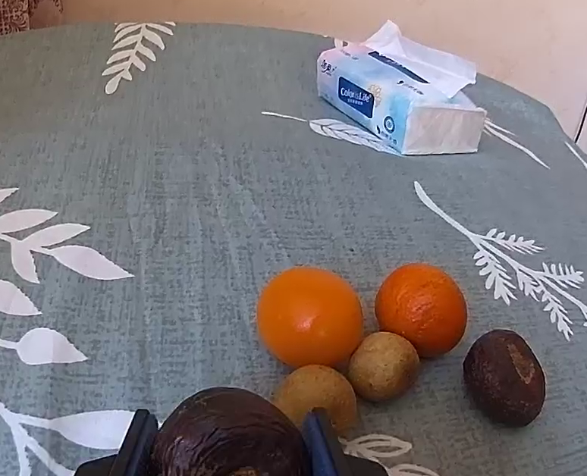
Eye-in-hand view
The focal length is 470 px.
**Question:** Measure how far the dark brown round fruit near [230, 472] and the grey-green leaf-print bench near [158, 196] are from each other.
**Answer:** Straight-line distance, the dark brown round fruit near [230, 472] to the grey-green leaf-print bench near [158, 196]: 17.9cm.

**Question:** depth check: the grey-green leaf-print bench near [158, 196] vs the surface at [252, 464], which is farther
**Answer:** Given the grey-green leaf-print bench near [158, 196] and the surface at [252, 464], the farther one from the lens is the grey-green leaf-print bench near [158, 196].

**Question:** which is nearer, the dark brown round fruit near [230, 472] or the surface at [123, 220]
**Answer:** Looking at the dark brown round fruit near [230, 472] and the surface at [123, 220], what sits nearer the lens is the dark brown round fruit near [230, 472].

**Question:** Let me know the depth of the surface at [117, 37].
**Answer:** Measured from the camera, the surface at [117, 37] is 43.6cm away.

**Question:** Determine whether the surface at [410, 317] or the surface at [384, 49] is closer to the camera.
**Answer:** The nearer to the camera, of the surface at [410, 317] and the surface at [384, 49], is the surface at [410, 317].

